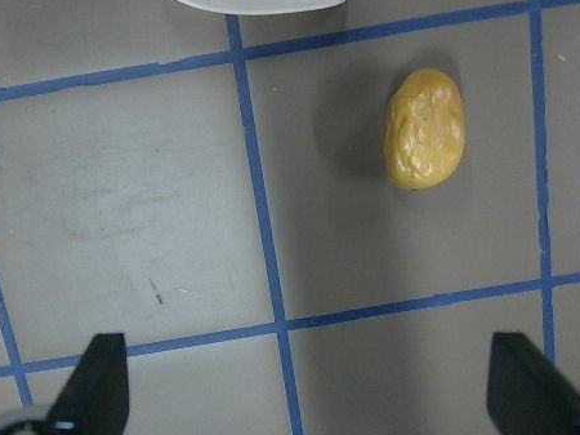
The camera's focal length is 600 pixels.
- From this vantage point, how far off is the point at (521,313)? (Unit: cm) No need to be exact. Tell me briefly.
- The point at (521,313) has a depth from the camera of 53 centimeters.
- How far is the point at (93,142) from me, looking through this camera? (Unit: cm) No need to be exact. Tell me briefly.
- The depth of the point at (93,142) is 48 centimeters.
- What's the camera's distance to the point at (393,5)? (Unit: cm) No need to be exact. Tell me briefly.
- Looking through the camera, the point at (393,5) is about 48 centimeters away.
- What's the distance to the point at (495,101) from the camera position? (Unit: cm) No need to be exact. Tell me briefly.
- Along the camera's viewing axis, the point at (495,101) is 50 centimeters out.
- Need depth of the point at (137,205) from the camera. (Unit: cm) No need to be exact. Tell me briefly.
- The distance from the camera to the point at (137,205) is 49 centimeters.
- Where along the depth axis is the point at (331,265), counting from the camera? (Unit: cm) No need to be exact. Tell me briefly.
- The distance from the camera to the point at (331,265) is 51 centimeters.
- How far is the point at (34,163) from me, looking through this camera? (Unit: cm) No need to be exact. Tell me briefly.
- From the lens, the point at (34,163) is about 48 centimeters away.
